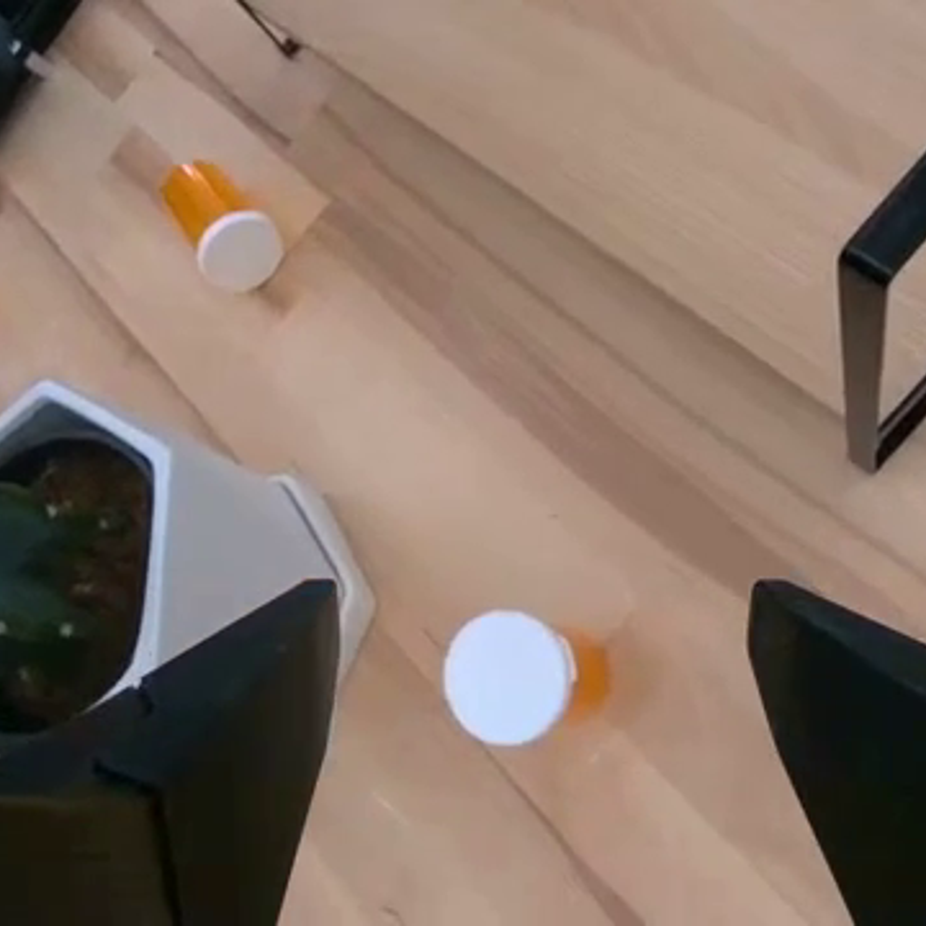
Horizontally, the round white cap located at 237,253 falls on this side of the gripper in the photo: left
For the white angular pot located at 243,528 to line up with the gripper, a person would need to move it in this view to the right.
The round white cap located at 237,253 is the target; the vertical direction the white angular pot located at 243,528 needs to travel in the image is up.
